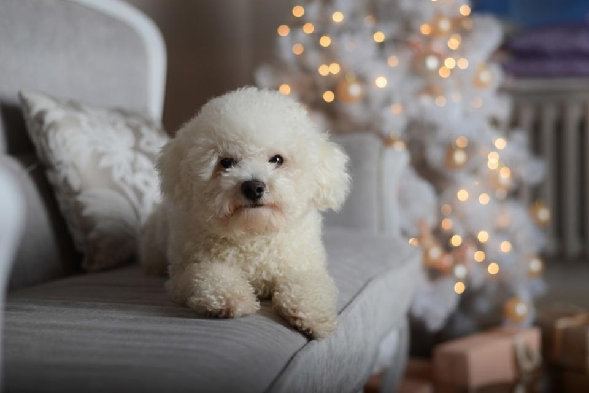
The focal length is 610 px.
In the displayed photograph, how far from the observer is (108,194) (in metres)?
1.52

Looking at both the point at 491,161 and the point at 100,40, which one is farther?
the point at 491,161

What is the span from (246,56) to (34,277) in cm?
252

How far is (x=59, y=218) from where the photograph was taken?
5.08 ft

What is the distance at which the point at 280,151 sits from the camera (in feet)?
3.48

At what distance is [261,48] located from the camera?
367 cm

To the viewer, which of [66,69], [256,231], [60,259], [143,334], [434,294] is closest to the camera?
[143,334]

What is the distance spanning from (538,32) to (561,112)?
450 mm

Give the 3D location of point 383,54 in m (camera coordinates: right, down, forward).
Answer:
(0.36, -0.57, 2.49)

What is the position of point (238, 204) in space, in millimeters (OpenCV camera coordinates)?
(-93, 13, 1020)

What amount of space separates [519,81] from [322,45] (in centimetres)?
132

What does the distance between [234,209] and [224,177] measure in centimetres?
6

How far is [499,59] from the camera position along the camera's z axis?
2965 millimetres

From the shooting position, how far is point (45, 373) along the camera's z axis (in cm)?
74

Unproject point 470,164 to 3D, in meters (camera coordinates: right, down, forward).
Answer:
(0.68, -0.12, 2.39)

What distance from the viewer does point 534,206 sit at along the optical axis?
265 cm

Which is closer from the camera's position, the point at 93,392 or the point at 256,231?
the point at 93,392

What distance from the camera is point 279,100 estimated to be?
1118mm

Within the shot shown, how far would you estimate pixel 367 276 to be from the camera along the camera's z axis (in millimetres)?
1405

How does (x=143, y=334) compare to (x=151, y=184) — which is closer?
(x=143, y=334)

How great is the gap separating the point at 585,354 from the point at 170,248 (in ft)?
5.05

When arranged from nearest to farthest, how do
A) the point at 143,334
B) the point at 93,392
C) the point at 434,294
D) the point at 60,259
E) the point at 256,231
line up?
1. the point at 93,392
2. the point at 143,334
3. the point at 256,231
4. the point at 60,259
5. the point at 434,294

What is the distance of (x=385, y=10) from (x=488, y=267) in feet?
3.64
